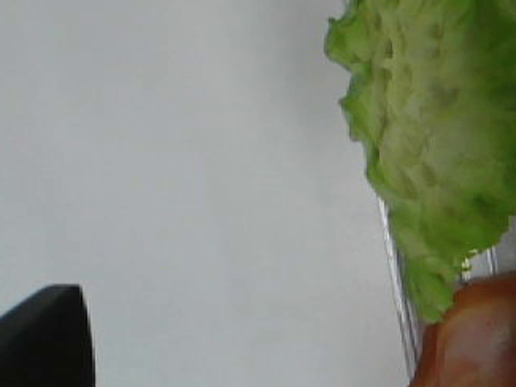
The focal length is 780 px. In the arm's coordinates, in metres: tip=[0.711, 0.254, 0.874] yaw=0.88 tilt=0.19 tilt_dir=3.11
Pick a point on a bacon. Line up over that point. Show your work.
Bacon: pixel (505, 348)
Spot straight below the gripper: (386, 185)
Offset right in the image ~ 0.038 m
Offset up in the image ~ -0.067 m
Image right, in the arm's axes = (cos(yaw), sin(yaw)) = (cos(0.88), sin(0.88)) = (0.637, 0.771)
Image up, in the arm's axes = (-sin(yaw), cos(yaw)) = (-0.771, 0.637)
Move = offset right * image right + offset up * image up = 0.038 * (0.637, 0.771) + (-0.067) * (-0.771, 0.637) = (0.076, -0.013) m
New position = tip + move = (0.711, 0.254) + (0.076, -0.013) = (0.787, 0.241) m
Length of the move = sqrt(0.076**2 + (-0.013)**2) = 0.077 m
Already lined up (within 0.02 m)? 0.077 >= 0.02, so no
